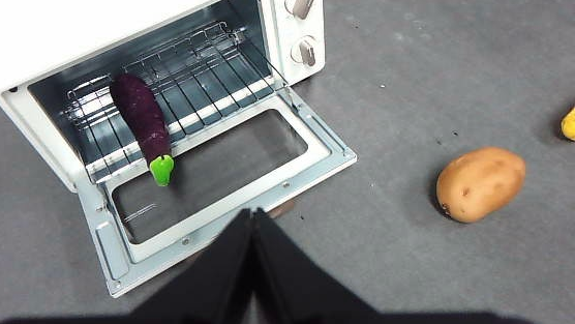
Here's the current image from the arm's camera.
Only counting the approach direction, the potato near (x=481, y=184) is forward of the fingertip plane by 12in.
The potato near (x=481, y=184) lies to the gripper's right.
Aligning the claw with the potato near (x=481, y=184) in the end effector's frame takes 9in right and 6in down.
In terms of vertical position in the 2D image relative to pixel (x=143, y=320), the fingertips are further up.
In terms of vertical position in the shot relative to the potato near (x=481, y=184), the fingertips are further down.
